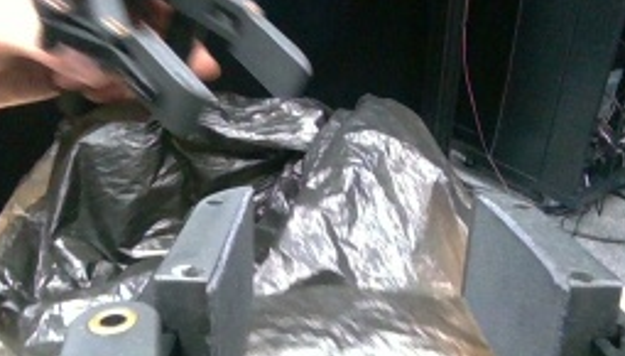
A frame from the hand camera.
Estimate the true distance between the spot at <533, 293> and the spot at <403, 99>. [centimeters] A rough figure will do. 176 centimeters
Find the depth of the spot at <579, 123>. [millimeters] 1629 millimeters
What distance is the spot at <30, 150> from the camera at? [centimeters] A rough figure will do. 123 centimeters
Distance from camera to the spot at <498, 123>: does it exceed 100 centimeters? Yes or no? yes
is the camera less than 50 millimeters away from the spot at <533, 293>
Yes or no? no
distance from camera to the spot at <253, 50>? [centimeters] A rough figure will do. 25 centimeters
